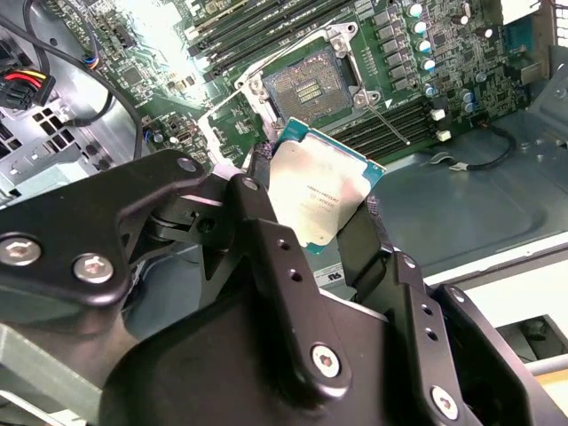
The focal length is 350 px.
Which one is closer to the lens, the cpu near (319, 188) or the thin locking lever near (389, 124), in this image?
cpu
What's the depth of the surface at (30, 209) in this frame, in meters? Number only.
0.067
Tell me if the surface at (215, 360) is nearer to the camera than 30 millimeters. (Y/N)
N
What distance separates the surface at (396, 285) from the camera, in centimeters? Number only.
10.7
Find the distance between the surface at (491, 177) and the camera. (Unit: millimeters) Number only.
250
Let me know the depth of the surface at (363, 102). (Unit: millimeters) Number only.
285
